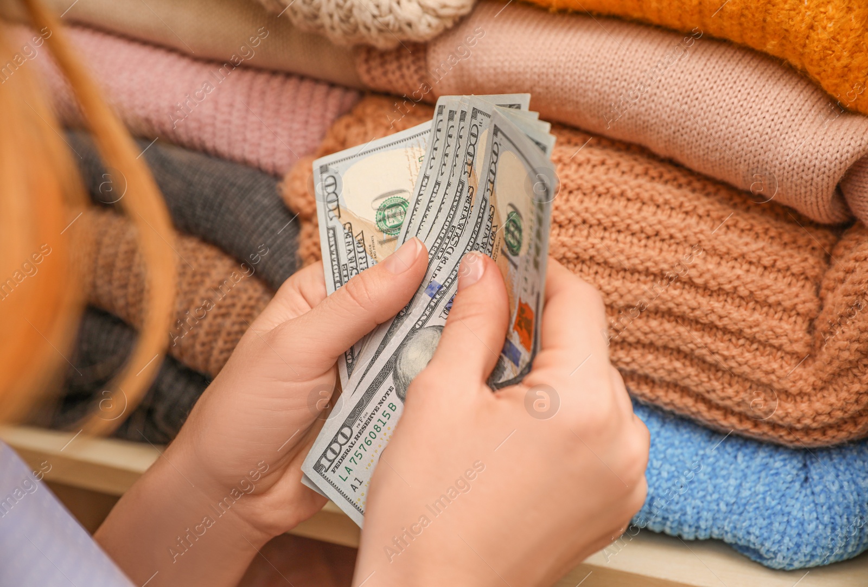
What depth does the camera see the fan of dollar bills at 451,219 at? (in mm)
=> Around 251 millimetres.
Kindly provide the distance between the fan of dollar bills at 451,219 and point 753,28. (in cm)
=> Around 11.8 centimetres.
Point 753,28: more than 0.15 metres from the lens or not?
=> Yep.
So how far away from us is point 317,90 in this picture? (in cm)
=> Around 33.8 centimetres.
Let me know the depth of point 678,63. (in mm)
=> Around 252 millimetres.
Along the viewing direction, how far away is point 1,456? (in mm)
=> Around 185 millimetres.
